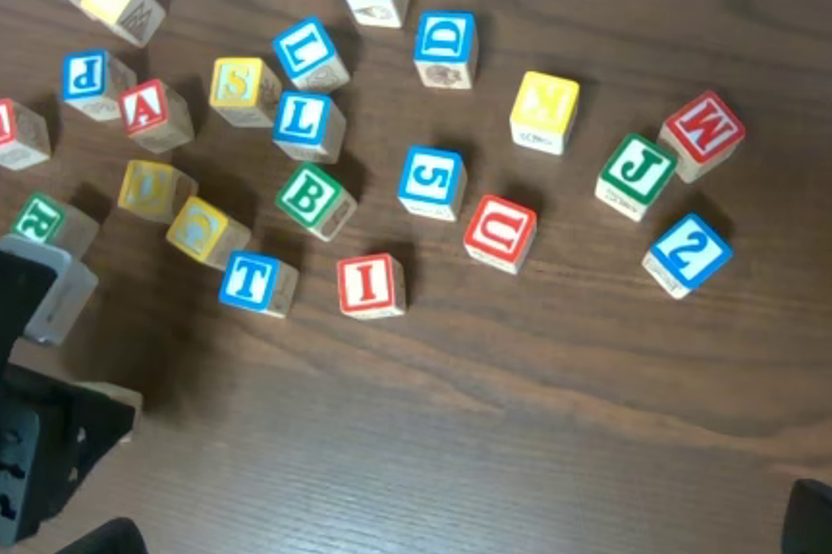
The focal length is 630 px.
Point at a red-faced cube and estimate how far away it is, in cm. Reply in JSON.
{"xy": [369, 280], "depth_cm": 33.6}
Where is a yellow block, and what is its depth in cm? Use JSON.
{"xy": [547, 103], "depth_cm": 33.1}
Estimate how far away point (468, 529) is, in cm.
34.1
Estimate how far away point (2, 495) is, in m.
0.27
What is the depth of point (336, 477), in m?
0.36
